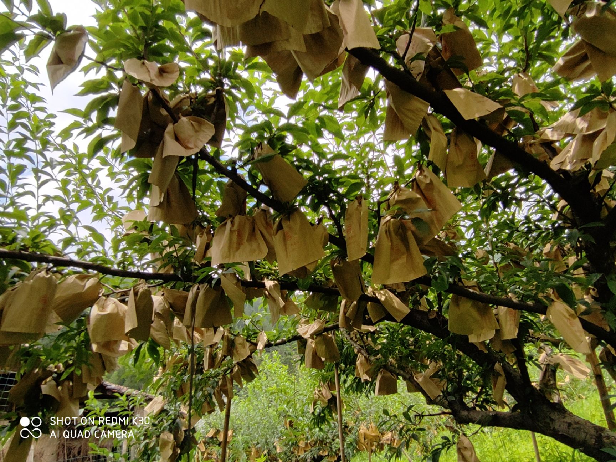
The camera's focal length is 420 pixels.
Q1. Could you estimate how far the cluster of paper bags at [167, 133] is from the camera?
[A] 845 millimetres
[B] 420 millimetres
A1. [A] 845 millimetres

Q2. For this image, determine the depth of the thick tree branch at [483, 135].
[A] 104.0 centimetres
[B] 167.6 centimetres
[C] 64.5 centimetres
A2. [A] 104.0 centimetres

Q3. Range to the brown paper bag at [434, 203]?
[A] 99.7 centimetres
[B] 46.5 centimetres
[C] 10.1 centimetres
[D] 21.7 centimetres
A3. [A] 99.7 centimetres

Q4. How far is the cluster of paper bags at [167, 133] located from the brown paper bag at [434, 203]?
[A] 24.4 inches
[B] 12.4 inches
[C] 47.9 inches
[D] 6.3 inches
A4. [A] 24.4 inches

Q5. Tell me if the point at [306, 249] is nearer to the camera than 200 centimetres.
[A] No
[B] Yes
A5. [B] Yes

